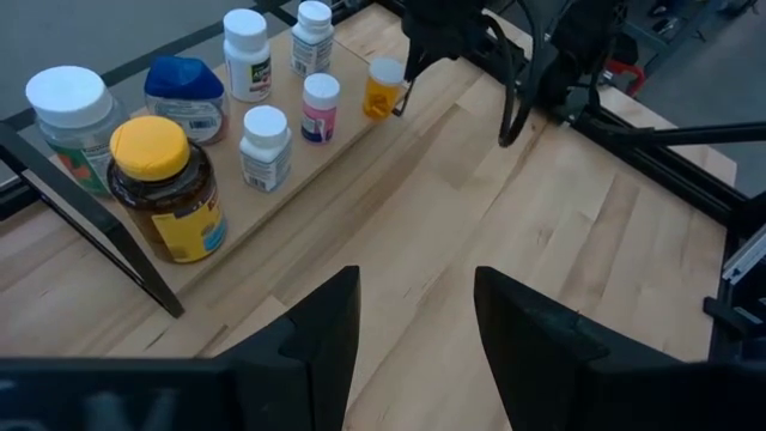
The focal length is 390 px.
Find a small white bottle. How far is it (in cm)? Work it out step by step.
Location: (245, 42)
Opposite edges: (225, 58), (270, 52)
Size in pixels = sqrt((270 - 225)**2 + (58 - 52)**2) = 45 px
Real size ~ 5.0 cm
Distance from the camera = focal length * real size / size in pixels = 390 * 5.0 / 45 = 43.3 cm
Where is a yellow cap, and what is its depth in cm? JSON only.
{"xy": [147, 143], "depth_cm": 26.3}
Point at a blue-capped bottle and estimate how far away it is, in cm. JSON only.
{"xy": [184, 90], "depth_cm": 36.2}
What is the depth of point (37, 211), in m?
0.396
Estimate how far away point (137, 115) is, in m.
0.430
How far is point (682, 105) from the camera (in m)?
2.352
